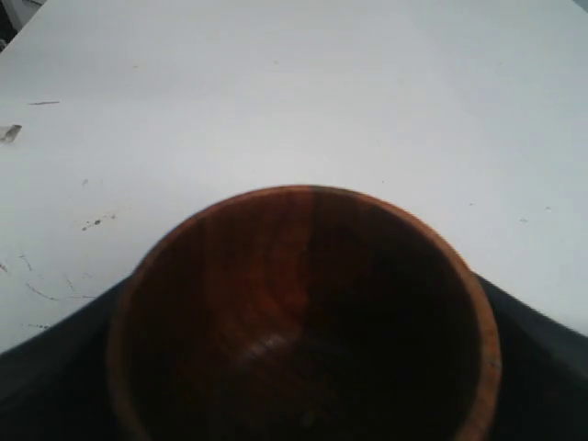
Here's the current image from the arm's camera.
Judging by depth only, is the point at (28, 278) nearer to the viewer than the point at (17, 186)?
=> Yes.
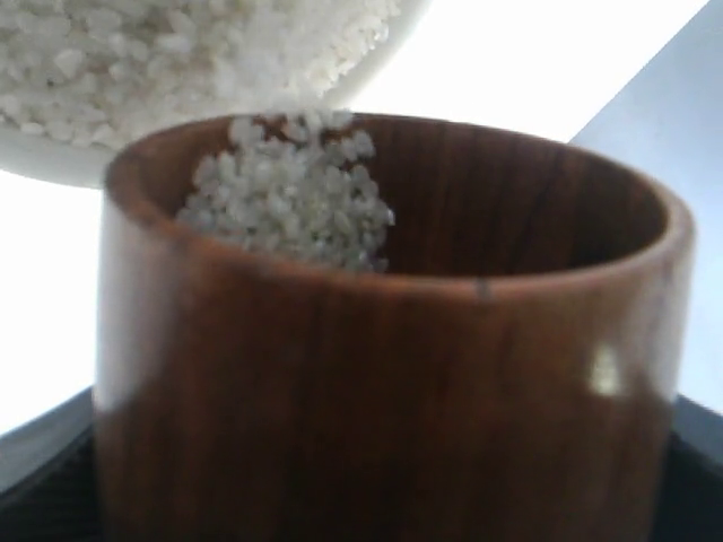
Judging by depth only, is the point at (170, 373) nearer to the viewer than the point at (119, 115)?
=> Yes.
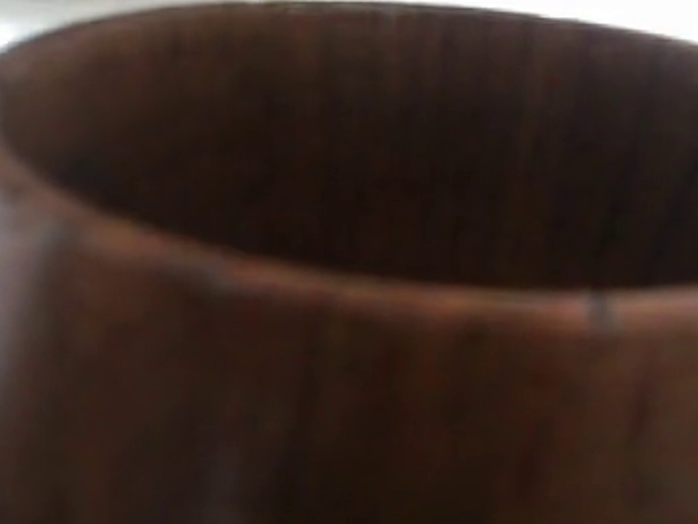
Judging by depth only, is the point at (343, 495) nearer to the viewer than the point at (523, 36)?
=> Yes.
